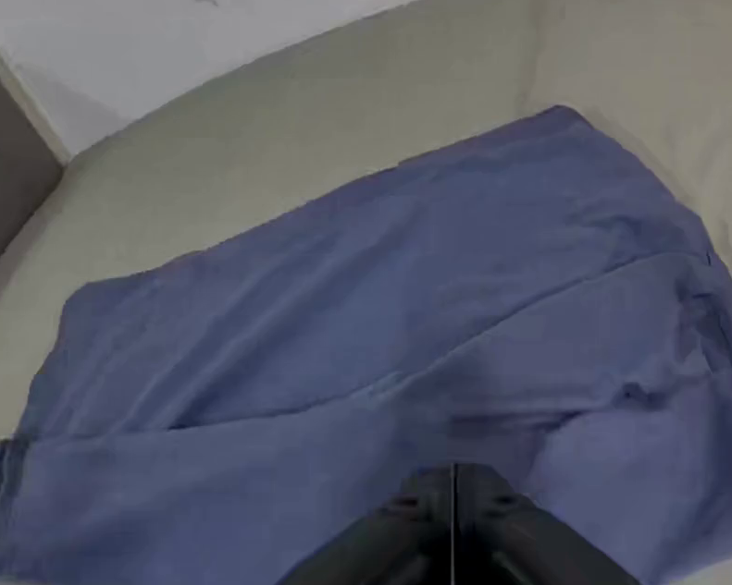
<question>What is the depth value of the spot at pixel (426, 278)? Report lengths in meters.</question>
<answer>0.385 m</answer>
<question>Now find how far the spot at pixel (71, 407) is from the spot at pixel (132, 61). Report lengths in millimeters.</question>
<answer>906 mm</answer>
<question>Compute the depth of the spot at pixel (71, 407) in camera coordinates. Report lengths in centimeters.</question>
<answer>48.7 cm</answer>
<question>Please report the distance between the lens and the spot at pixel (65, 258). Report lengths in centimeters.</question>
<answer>77.6 cm</answer>
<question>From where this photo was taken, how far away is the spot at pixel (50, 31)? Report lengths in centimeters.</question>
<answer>102.3 cm</answer>
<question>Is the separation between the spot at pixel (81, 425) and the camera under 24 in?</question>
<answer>Yes</answer>
